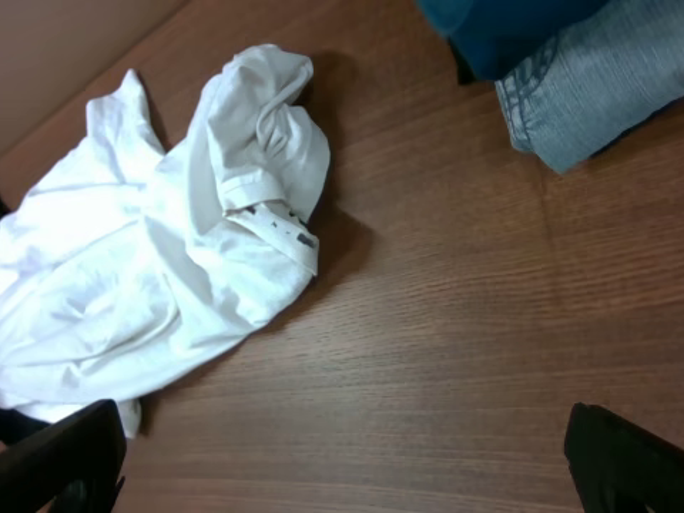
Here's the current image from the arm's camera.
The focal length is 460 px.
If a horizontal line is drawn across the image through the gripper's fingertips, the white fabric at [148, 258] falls above it.
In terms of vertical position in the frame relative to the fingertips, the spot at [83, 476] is further down.
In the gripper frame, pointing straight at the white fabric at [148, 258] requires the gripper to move down.
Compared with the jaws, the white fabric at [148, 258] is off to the left.
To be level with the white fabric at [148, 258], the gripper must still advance 11.4 inches.
